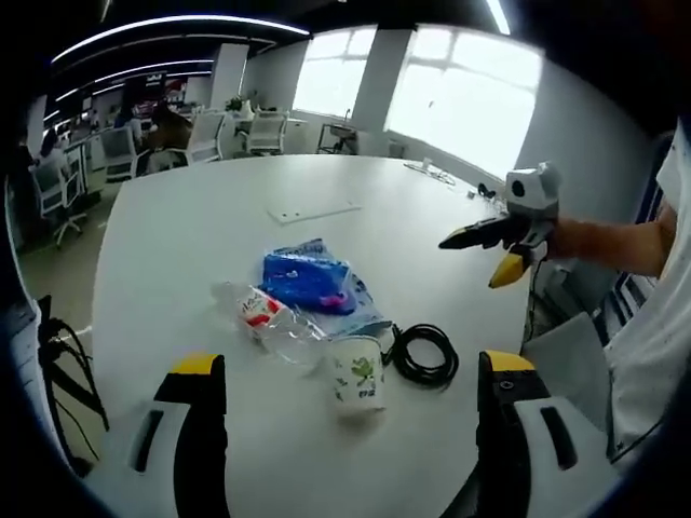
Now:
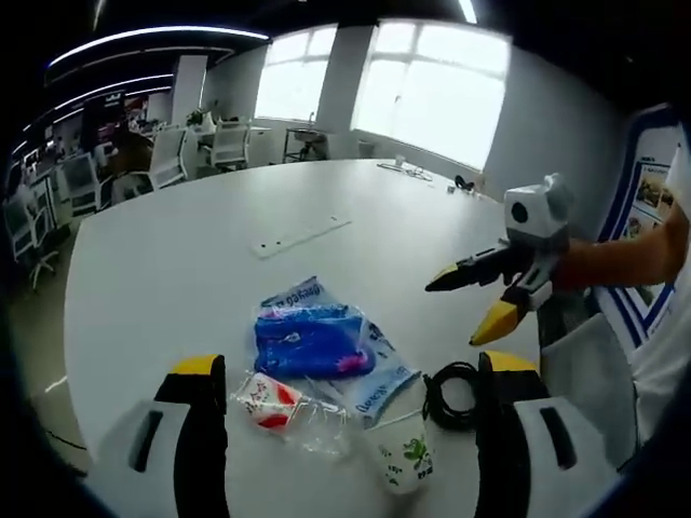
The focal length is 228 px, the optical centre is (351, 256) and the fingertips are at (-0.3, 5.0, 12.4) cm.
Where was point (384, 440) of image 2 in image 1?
[339, 353]
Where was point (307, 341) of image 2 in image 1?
[302, 279]
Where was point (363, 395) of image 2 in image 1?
[337, 328]
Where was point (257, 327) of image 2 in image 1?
[265, 261]
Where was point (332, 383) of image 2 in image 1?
[314, 315]
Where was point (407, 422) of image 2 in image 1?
[361, 341]
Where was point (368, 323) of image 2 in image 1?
[356, 277]
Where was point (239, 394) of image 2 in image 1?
[240, 298]
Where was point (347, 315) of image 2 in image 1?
[338, 266]
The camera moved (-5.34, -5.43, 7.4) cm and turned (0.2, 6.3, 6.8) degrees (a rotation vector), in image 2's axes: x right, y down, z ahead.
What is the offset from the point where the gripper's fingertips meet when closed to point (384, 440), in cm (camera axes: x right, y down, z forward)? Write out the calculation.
In image 1: (339, 353)
Lens distortion: too large to triangulate
Estimated depth ≈ 14.5 cm
Right of the camera ≈ 2.8 cm
Down from the camera ≈ 15.7 cm
Offset = (right, down, depth) - fingertips = (2.8, 15.7, 14.5) - (-0.3, 5.0, 12.4) = (3.1, 10.7, 2.1) cm
Would the fingertips close on that exact spot? no
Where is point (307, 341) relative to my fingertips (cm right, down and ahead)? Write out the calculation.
In image 1: (302, 279)
Lens distortion: too large to triangulate
Estimated depth ≈ 25.0 cm
Right of the camera ≈ -5.2 cm
Down from the camera ≈ 9.9 cm
Offset = (right, down, depth) - fingertips = (-5.2, 9.9, 25.0) - (-0.3, 5.0, 12.4) = (-4.9, 4.9, 12.6) cm
Would the fingertips close on that exact spot? no
